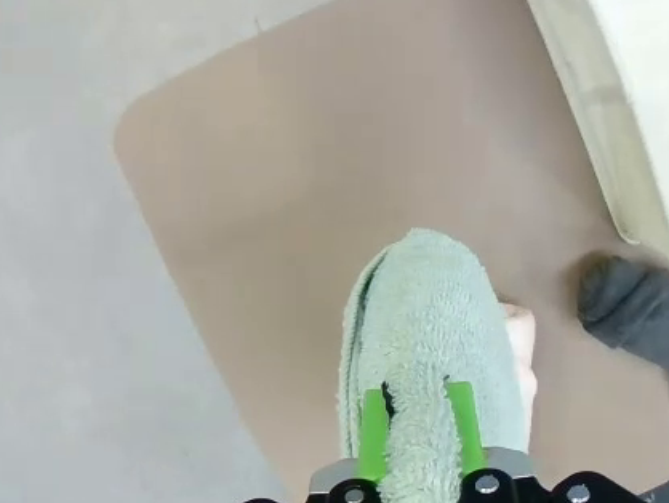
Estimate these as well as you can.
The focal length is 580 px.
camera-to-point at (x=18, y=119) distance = 146 centimetres
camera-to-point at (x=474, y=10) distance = 47 centimetres
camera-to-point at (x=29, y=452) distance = 173 centimetres
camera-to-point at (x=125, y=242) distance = 151 centimetres
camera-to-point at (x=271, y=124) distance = 51 centimetres
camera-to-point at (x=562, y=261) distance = 51 centimetres
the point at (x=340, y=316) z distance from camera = 54 centimetres
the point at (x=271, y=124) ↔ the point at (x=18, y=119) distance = 130 centimetres
